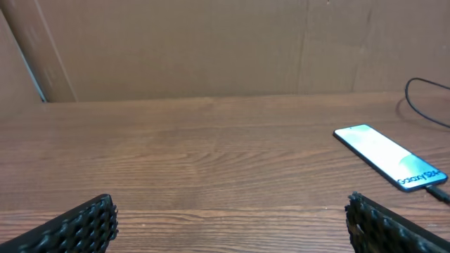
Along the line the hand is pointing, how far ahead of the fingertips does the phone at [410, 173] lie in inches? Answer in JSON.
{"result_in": 7.6}
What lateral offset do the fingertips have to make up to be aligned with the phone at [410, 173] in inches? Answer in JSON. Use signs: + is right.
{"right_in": 10.5}
